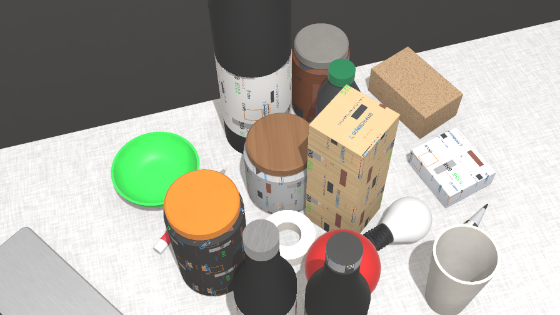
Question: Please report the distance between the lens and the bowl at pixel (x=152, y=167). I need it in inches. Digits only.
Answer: 33.8

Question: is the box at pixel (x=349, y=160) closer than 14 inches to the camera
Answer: No

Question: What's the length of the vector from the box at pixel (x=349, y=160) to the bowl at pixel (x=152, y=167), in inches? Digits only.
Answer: 11.9

